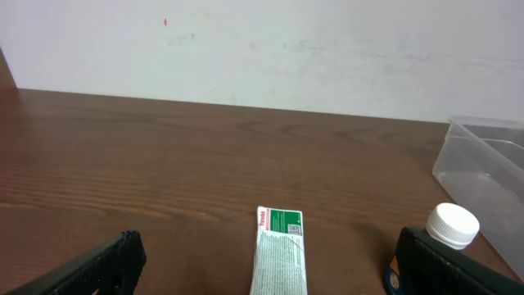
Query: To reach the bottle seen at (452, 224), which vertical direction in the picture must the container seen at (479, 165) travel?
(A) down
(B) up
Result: A
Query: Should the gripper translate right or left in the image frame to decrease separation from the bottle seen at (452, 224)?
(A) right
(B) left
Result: A
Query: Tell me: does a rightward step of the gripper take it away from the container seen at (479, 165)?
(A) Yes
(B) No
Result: B
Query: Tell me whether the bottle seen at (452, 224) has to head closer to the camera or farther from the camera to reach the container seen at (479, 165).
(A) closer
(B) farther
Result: B
